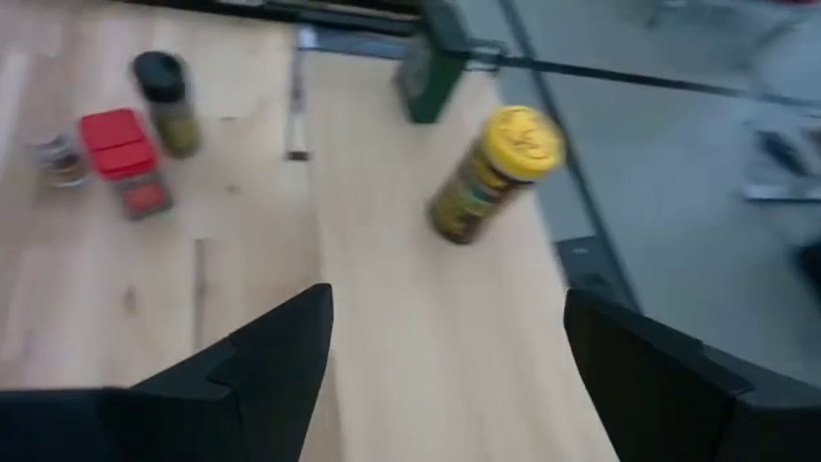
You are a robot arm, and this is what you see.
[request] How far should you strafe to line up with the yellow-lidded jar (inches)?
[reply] That's 2 in to the right.
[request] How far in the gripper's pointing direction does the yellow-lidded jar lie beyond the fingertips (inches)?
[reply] 6 in more.
